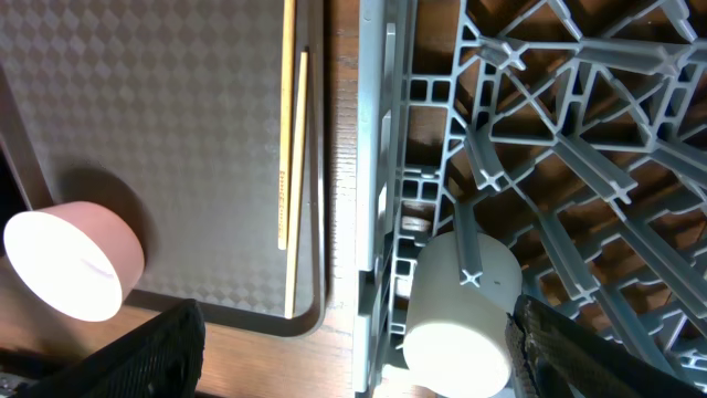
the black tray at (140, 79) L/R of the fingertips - left
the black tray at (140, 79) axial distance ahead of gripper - 21.9 centimetres
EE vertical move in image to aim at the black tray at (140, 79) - up
